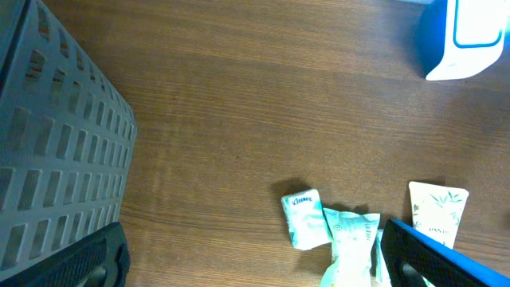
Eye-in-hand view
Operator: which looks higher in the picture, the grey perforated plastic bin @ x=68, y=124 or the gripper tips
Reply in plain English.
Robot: The grey perforated plastic bin @ x=68, y=124 is higher in the picture.
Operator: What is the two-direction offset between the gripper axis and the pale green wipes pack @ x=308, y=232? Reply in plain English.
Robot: To center the pale green wipes pack @ x=308, y=232 on the tool axis, the gripper moves 0.073 m right and 0.193 m down.
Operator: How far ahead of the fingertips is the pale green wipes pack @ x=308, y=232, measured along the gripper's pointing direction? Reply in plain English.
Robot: Approx. 0.196 m.
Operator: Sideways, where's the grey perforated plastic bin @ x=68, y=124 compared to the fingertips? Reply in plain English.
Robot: 0.151 m left to line up with the grey perforated plastic bin.
